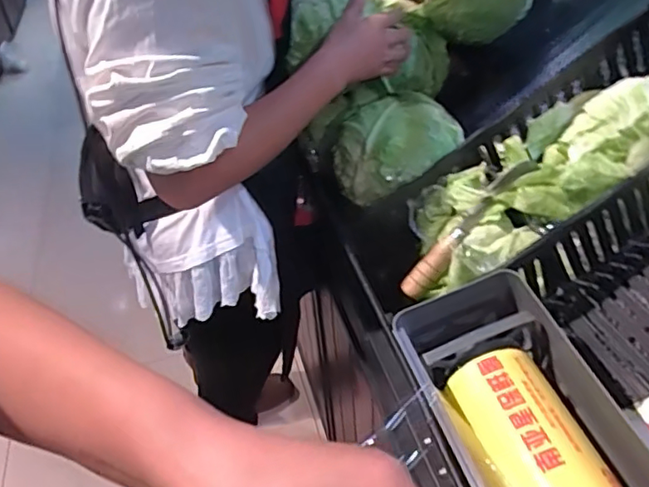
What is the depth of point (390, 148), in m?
0.67
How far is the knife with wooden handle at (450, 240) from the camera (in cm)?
64.9
